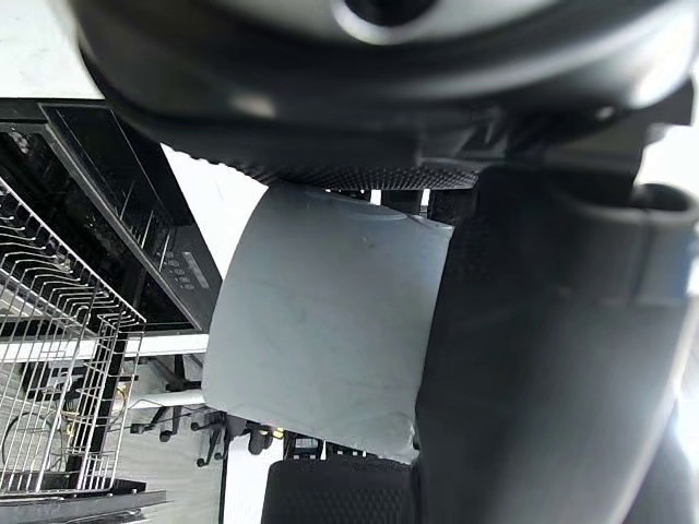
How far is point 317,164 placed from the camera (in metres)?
0.06

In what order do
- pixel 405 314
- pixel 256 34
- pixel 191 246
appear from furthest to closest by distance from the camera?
1. pixel 191 246
2. pixel 405 314
3. pixel 256 34

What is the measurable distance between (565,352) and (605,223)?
0.061ft

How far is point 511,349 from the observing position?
0.05 meters

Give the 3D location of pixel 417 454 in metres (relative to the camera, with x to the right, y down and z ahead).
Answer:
(0.011, 0.036, 0.067)

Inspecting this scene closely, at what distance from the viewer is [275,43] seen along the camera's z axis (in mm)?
42

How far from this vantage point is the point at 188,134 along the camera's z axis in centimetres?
5.6

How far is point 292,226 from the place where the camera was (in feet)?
0.23

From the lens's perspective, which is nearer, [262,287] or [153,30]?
[153,30]

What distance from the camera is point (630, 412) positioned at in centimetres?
4.7

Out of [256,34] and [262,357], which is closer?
[256,34]

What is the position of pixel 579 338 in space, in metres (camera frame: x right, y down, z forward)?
(0.031, 0.009, 0.047)

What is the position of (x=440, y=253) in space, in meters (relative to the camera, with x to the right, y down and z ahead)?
(0.016, -0.005, 0.070)

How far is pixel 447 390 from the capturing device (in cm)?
5.8

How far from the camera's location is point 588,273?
45mm

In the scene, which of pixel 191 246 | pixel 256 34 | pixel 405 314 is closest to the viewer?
pixel 256 34

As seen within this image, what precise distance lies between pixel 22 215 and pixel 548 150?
612 millimetres

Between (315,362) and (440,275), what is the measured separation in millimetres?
31

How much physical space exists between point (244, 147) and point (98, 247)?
0.58 m

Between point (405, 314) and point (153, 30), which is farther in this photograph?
point (405, 314)

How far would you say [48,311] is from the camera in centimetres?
60.2

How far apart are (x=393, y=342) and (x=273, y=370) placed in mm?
26

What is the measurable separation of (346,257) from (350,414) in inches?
1.28
